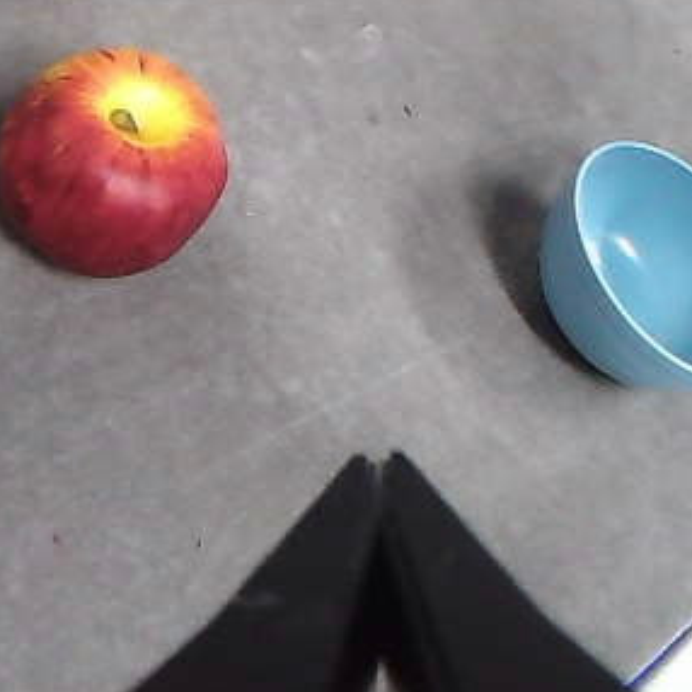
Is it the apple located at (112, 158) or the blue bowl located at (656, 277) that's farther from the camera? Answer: Of the apple located at (112, 158) and the blue bowl located at (656, 277), the more remote from the camera is the blue bowl.
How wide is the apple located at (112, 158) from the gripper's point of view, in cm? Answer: In reality, the apple located at (112, 158) is 7.5 cm wide.
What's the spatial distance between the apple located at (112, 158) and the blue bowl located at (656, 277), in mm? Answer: As the crow flies, the apple located at (112, 158) to the blue bowl located at (656, 277) is 303 mm.
